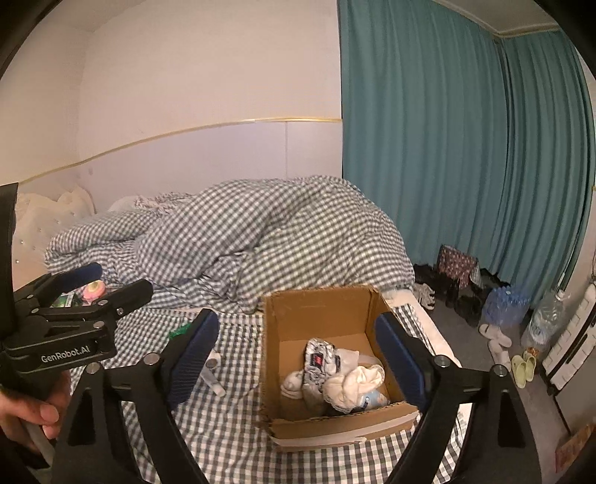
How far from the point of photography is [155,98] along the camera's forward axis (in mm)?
1033

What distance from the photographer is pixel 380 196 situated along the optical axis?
4.717ft

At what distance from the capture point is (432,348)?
1.395 ft

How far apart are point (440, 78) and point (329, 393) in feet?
6.12

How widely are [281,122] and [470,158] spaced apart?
1.42 m

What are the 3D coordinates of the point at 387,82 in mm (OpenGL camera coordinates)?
(571, 1064, -1093)

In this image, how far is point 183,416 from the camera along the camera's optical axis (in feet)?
1.03

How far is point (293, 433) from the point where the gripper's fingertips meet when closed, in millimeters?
204

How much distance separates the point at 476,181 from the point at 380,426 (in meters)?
1.91

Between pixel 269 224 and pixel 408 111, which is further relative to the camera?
pixel 408 111

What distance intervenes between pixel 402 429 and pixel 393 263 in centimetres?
43.8

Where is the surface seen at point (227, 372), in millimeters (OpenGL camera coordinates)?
(-151, -262, -429)

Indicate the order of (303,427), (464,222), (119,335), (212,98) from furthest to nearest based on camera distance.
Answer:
(464,222)
(212,98)
(119,335)
(303,427)

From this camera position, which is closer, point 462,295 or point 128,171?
point 128,171

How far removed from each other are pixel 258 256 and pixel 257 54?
48.56 inches

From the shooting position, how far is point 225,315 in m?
0.59

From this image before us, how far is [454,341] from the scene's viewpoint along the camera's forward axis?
1.08 m

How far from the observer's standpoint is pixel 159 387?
0.210 feet

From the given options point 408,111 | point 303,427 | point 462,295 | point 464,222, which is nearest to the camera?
point 303,427

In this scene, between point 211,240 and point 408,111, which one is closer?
point 211,240

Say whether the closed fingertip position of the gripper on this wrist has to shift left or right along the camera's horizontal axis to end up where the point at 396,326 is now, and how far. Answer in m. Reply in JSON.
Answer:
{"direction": "right", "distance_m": 0.050}

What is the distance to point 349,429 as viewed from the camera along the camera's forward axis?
0.715 feet

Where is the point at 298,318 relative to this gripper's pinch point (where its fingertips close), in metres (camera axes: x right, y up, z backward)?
(0.000, -0.109, -0.344)

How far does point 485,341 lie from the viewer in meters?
1.01

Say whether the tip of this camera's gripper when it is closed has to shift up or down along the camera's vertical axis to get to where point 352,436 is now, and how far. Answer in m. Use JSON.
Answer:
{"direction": "down", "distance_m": 0.218}

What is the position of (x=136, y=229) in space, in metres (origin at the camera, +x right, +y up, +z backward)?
(-0.568, 0.071, -0.665)

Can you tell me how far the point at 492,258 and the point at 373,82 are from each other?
1.84 meters
